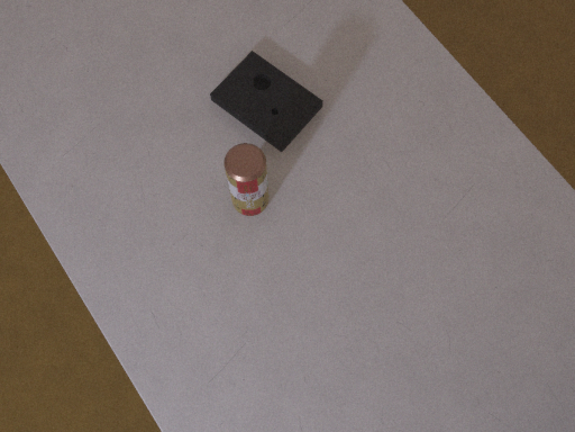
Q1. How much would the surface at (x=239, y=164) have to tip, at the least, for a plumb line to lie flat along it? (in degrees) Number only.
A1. 90

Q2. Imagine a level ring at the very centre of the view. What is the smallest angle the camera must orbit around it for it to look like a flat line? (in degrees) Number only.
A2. 70

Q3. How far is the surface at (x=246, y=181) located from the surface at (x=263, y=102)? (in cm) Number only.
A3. 20.6

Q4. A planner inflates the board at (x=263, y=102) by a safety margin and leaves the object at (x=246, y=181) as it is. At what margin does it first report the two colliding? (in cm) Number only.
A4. 6.0

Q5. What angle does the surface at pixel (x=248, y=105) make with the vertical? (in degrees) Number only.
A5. 90

